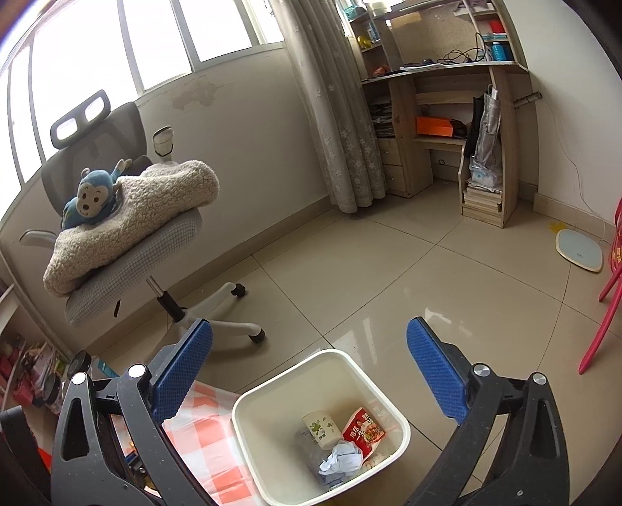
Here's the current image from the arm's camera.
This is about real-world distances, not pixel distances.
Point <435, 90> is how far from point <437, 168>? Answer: 22.0 inches
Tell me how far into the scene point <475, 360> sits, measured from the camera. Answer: 18.9 inches
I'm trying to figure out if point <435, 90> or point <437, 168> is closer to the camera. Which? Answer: Point <435, 90>
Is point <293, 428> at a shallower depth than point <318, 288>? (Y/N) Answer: Y
